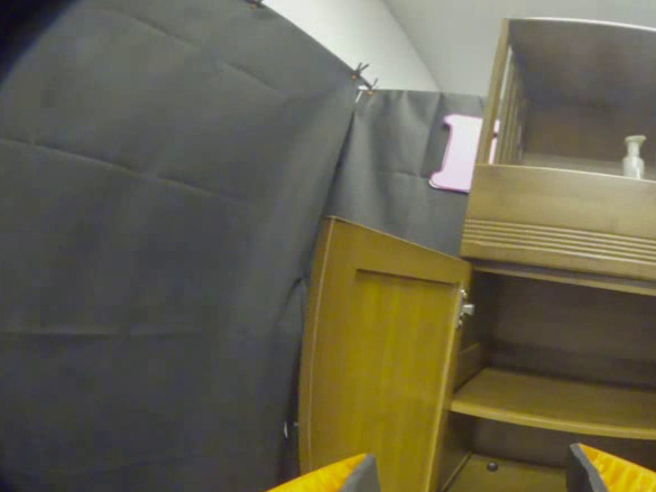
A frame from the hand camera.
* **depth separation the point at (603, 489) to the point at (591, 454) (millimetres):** 22
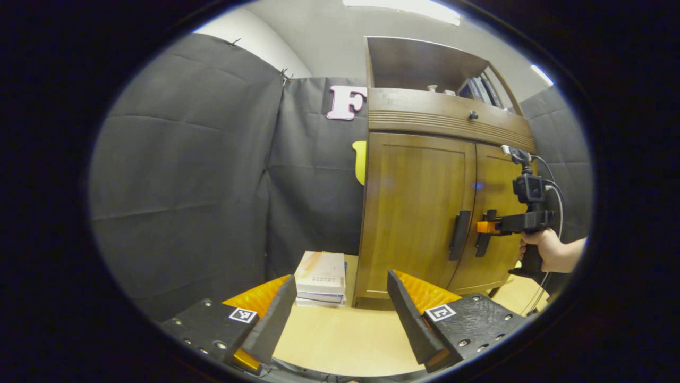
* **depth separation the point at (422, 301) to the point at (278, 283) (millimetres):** 32
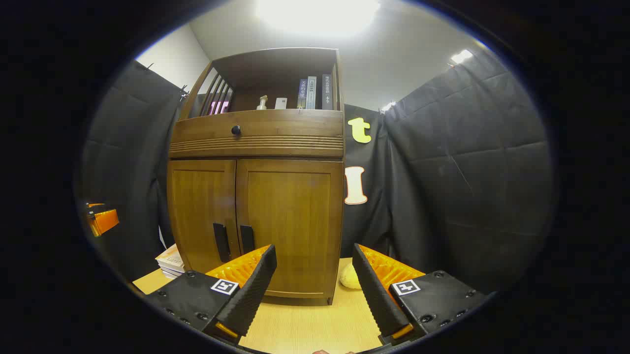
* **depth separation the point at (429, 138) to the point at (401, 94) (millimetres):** 348
